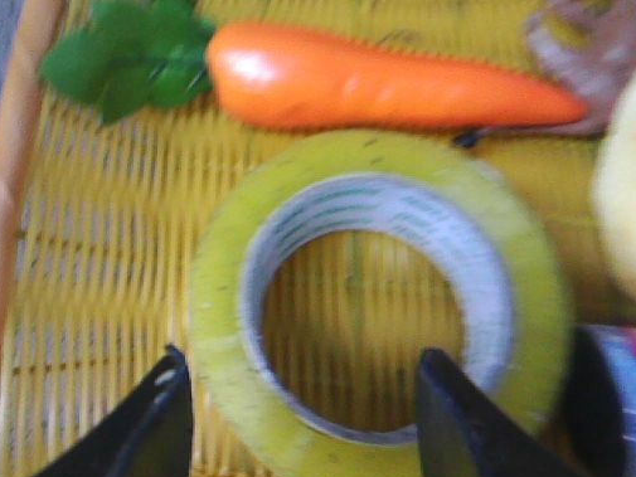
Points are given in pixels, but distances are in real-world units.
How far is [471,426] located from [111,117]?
7.38 inches

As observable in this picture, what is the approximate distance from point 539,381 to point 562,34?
0.473 ft

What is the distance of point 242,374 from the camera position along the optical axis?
178 millimetres

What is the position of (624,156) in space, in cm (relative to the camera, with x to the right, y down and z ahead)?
(11.0, -2.9, 22.6)

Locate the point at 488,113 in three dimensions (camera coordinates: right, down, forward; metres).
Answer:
(0.065, -0.048, 0.239)

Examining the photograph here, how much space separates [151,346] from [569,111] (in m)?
0.18

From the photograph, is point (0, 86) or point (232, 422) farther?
point (0, 86)

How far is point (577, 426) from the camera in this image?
0.664ft

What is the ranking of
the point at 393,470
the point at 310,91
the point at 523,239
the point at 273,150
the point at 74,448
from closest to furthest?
the point at 74,448 → the point at 393,470 → the point at 523,239 → the point at 310,91 → the point at 273,150

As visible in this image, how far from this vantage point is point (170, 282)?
0.766ft

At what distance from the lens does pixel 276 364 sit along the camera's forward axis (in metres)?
0.23

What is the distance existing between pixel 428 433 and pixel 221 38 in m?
0.17

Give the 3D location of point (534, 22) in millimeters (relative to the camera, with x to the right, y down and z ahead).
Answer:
(85, -85, 245)

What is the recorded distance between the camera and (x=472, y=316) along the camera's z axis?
199 mm

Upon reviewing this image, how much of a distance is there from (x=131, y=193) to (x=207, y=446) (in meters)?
0.10

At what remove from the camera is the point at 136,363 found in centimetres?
22.0

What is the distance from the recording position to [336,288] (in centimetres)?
23.7

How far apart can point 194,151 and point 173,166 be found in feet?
0.04

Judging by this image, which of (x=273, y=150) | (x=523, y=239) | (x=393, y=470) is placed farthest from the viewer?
(x=273, y=150)

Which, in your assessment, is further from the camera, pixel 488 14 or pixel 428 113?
pixel 488 14

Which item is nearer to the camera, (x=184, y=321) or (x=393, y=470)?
(x=393, y=470)

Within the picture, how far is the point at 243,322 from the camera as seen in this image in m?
0.18

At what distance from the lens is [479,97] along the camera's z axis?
0.24 metres
